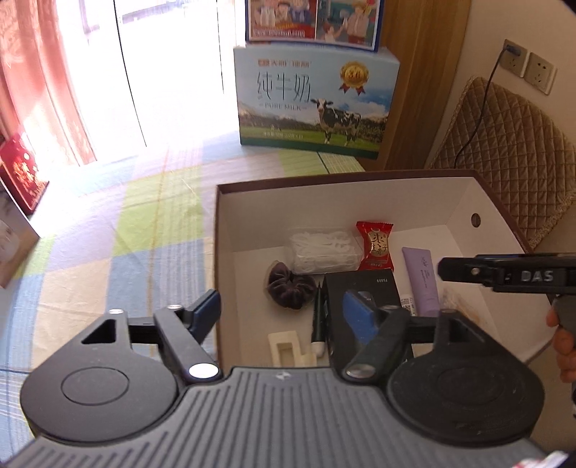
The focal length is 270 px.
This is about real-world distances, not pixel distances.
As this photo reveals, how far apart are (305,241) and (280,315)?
0.298 ft

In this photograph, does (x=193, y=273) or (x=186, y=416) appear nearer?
(x=186, y=416)

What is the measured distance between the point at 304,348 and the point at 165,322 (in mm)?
214

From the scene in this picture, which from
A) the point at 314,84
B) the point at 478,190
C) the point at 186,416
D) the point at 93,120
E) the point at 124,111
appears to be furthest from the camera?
the point at 124,111

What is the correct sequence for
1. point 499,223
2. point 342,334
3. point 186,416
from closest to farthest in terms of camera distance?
point 186,416, point 342,334, point 499,223

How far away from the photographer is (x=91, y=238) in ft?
1.16

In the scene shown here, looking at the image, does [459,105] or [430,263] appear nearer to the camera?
[430,263]

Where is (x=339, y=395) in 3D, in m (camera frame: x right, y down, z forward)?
(0.013, 0.038, 0.052)

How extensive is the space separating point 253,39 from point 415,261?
0.43m

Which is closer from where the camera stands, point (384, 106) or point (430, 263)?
point (430, 263)

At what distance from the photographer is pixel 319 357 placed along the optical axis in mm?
255

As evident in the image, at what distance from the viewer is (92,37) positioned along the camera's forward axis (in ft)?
2.73

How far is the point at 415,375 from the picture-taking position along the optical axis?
0.177 ft

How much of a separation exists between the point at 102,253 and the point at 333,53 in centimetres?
46.6

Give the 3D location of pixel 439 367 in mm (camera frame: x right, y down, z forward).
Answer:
(41, 36, 55)

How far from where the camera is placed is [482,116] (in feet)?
1.67

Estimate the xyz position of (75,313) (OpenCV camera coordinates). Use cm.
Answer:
(-28.2, 11.5, 27.2)

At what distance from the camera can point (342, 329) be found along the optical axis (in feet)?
0.78

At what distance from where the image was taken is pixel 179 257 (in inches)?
13.38

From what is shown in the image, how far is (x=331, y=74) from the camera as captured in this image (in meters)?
0.37

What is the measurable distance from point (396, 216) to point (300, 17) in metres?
0.34

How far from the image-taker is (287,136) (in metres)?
0.48

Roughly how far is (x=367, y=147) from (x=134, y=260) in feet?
1.42
